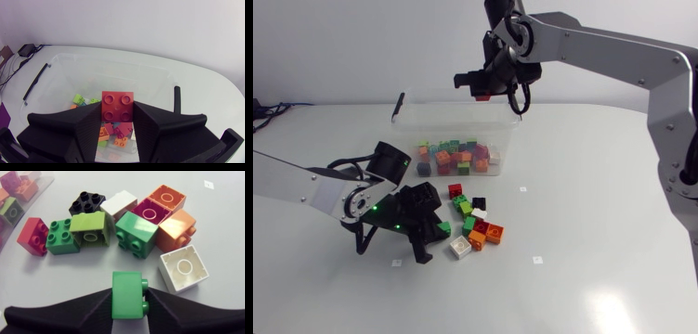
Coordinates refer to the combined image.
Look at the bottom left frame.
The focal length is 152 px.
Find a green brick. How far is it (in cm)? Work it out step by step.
Pixel: (127, 288)
Opposite edges: (130, 271), (130, 319)
Size in the image = 319 − 271 = 48 px
Actual size ≈ 3.2 cm
Depth = focal length × actual size ÷ size in the image = 152 × 3.2 ÷ 48 = 10.1 cm
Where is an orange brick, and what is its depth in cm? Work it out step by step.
Pixel: (177, 230)
Opposite edges: (166, 219), (185, 245)
Size in the image = √((185 − 166)² + (245 − 219)²) = 32 px
Actual size ≈ 2.7 cm
Depth = focal length × actual size ÷ size in the image = 152 × 2.7 ÷ 32 = 12.8 cm
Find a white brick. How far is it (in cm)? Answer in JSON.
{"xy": [183, 270], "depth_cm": 11.5}
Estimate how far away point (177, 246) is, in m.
0.124
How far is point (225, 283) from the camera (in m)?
0.127
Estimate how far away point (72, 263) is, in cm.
14.5
